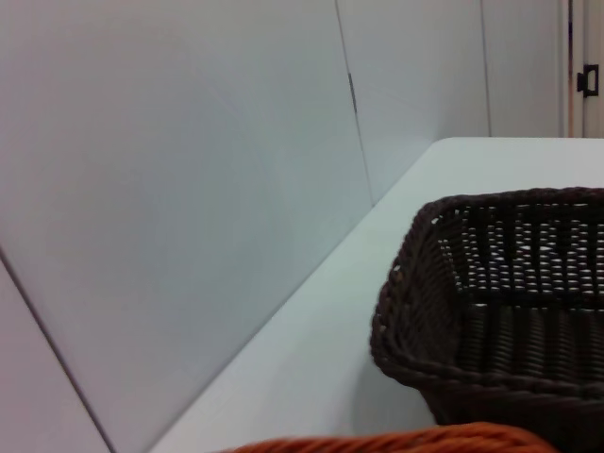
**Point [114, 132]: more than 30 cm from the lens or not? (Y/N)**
Y.

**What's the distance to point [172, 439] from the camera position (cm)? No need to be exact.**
~44 cm.

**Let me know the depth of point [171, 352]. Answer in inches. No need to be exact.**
~18 in.

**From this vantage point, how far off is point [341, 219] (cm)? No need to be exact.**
~65 cm.

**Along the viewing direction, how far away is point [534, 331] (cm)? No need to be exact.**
~45 cm.

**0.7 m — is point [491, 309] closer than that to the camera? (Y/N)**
Y.

